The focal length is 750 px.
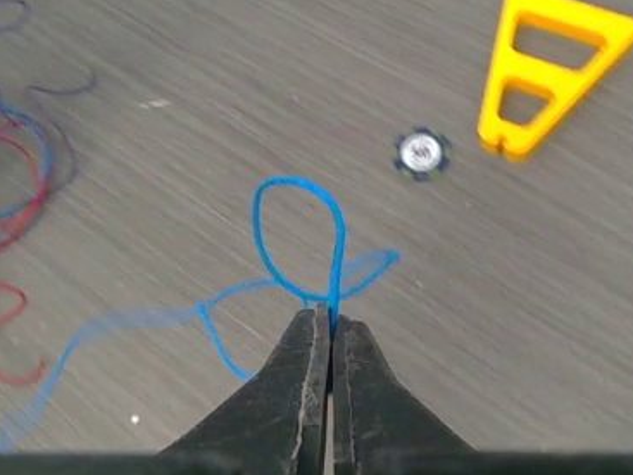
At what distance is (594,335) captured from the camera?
445 mm

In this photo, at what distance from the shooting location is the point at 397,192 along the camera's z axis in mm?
511

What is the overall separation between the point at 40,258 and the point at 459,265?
0.31 meters

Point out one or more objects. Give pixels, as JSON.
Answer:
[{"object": "lone blue cable", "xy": [297, 225]}]

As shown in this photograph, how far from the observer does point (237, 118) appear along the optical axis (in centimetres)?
56.4

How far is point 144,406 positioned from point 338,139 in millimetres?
228

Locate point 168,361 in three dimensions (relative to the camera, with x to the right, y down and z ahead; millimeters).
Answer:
(-99, 84, 505)

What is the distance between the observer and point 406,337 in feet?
1.55

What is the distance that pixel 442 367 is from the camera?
0.46 metres

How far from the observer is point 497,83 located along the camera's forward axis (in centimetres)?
50.4

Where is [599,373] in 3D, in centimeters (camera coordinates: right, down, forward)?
(16.9, 8.1, 43.7)

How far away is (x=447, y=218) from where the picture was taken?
49.6cm

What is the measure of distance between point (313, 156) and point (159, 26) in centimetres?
18.6

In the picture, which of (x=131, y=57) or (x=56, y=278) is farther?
(x=131, y=57)

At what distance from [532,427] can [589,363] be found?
2.04 inches

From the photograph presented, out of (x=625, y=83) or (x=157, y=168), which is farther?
(x=157, y=168)

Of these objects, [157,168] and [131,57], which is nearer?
[157,168]

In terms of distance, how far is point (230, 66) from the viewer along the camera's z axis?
58.4 centimetres
